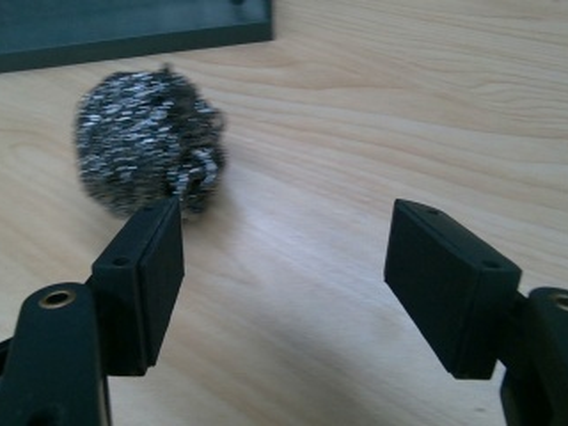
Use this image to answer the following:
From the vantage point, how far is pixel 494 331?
0.073 metres

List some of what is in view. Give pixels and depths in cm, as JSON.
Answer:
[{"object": "ball", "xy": [146, 149], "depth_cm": 13.0}]

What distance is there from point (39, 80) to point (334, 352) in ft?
0.746

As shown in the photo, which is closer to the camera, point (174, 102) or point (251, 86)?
point (174, 102)

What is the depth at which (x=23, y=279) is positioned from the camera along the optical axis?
0.502 ft

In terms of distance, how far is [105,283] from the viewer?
6.5 cm

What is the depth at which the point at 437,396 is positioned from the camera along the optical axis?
0.429ft

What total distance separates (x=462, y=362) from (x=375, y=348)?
6.7cm

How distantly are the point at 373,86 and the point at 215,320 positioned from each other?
0.490ft

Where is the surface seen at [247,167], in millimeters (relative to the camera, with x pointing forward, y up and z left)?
(184, 22, 18)

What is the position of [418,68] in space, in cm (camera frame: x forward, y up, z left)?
(22.1, 8.1, -7.4)

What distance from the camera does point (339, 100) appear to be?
208mm

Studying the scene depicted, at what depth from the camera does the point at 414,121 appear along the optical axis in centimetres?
19.8

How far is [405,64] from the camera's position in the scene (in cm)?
22.3

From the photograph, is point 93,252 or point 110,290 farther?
point 93,252

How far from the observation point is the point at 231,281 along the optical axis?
153mm

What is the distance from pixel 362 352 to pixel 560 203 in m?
0.108

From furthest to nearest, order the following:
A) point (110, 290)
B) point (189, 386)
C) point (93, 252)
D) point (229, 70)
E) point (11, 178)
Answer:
point (229, 70) → point (11, 178) → point (93, 252) → point (189, 386) → point (110, 290)
